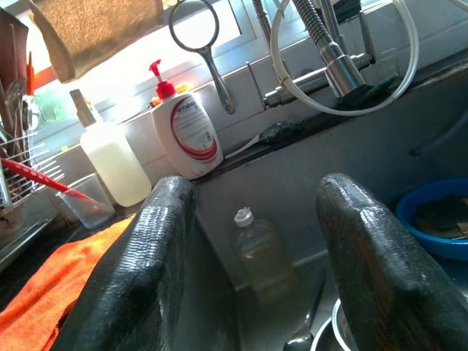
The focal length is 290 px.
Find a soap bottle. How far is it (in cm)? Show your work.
Position in the image: (104, 144)
Endpoints: (77, 90), (136, 203)
Size in the image = √((136 - 77)² + (203 - 90)²) = 127 px
Physical size ≈ 19.9 cm
Distance from the camera = focal length · physical size / size in the image = 290 · 19.9 / 127 = 45.4 cm
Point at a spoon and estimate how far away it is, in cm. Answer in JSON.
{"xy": [301, 340], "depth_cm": 38.4}
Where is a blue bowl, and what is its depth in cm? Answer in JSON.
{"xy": [450, 248], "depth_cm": 38.2}
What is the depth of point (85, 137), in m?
0.46
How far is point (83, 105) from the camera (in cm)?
43.9
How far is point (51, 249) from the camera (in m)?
0.46
